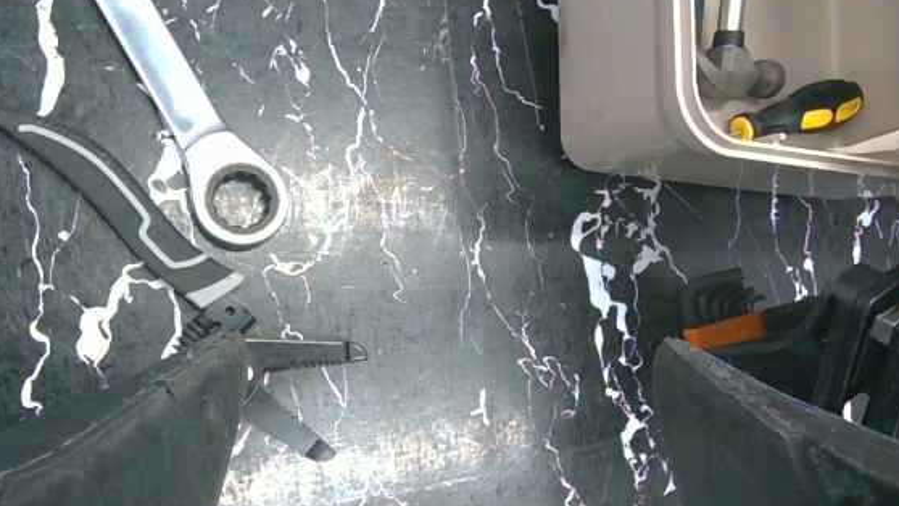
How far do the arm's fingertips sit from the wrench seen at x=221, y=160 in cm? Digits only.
15.8

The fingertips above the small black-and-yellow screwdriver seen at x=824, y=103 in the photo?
no

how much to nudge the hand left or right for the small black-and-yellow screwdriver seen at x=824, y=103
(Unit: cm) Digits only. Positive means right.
19.6

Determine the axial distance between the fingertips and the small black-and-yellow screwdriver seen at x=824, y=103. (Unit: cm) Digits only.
22.0

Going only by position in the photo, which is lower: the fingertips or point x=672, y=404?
point x=672, y=404

